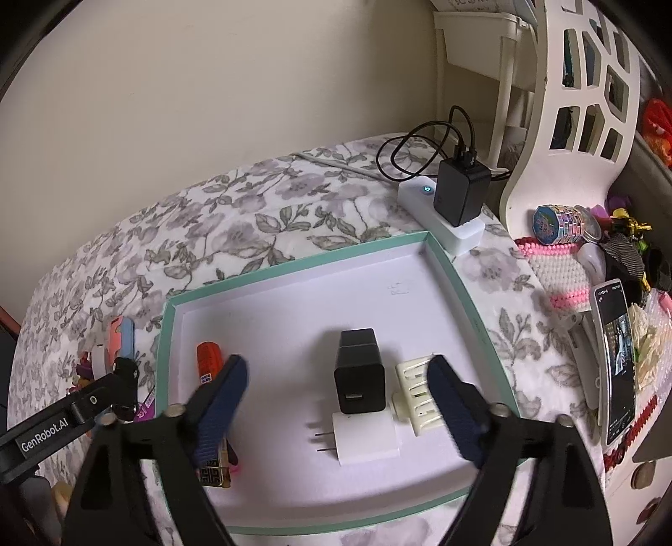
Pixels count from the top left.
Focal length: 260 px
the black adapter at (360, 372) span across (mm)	31
